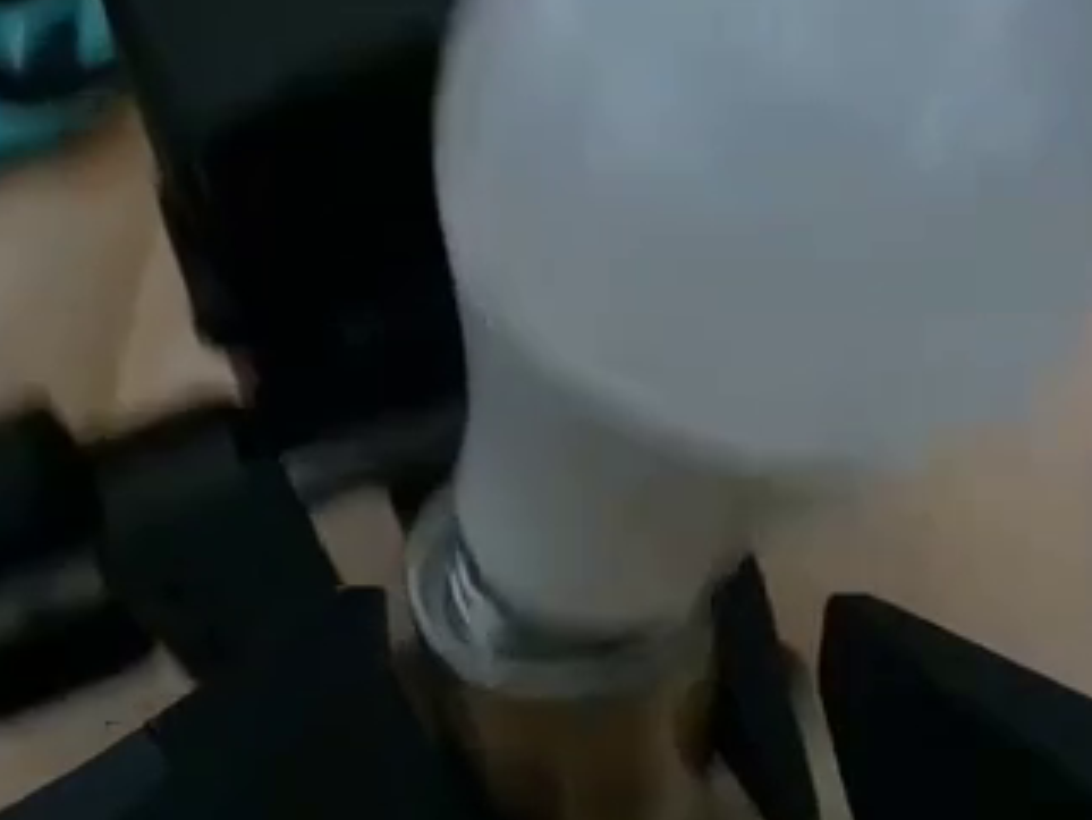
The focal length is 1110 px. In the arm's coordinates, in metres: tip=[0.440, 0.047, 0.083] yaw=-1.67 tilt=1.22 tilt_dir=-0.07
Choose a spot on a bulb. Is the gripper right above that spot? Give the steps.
Bulb: at (794, 110)
Going straight down, the gripper lands at: (602, 627)
Offset right in the picture ≈ 0.015 m
Offset up in the picture ≈ 0.001 m
Picture right, in the arm's axes = (cos(yaw), sin(yaw)) = (cos(-1.67), sin(-1.67)) = (-0.099, -0.995)
Picture up, in the arm's axes = (-sin(yaw), cos(yaw)) = (0.995, -0.099)
Move = offset right · picture right + offset up · picture up = 0.015 · (-0.099, -0.995) + 0.001 · (0.995, -0.099) = (0.000, -0.015) m
Goal = tip + move = (0.440, 0.047) + (0.000, -0.015) = (0.440, 0.032) m
Distance to move = √(0.000² + (-0.015)²) = 0.015 m
Lined up (within 0.02 m)? 0.015 < 0.02, so yes
